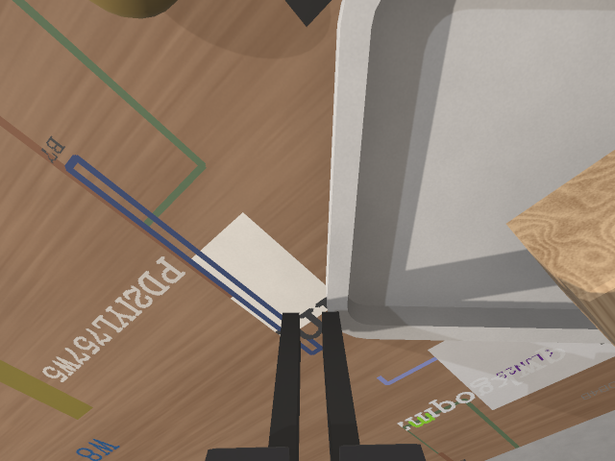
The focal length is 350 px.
distance the tray near (460,161) and pixel (177,237)
Round it.
4 inches
What's the depth to pixel (177,237)? Round it.
5 inches
Say how far pixel (605,37) is from pixel (300,193). Round it.
4 inches
please estimate depth for the tray near (460,161)
Round it.
4 inches
closer to camera: pixel (469,297) or pixel (279,155)?
pixel (279,155)
I'd like to know the distance between pixel (279,155) and pixel (116,430). Round it.
7 inches
